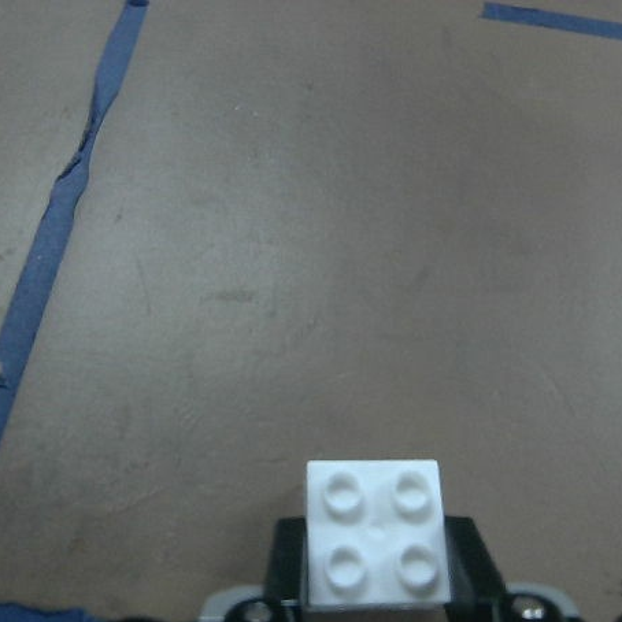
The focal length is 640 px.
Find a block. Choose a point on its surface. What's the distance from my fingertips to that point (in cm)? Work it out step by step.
Where the fingertips would meet: pixel (374, 558), depth ≈ 16.0 cm
Block: pixel (374, 513), depth ≈ 14.6 cm
Ahead = object depth − fingertip depth = 14.6 − 16.0 = -1.4 cm
Right of the fingertips ≈ -0.1 cm
Down from the fingertips ≈ -1.6 cm
Total distance = √(ahead² + right² + down²) = √((-1.4)² + (-0.1)² + (-1.6)²) = 2.1 cm
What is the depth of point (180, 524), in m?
0.163
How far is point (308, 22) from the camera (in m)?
0.248
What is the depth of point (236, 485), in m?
0.169
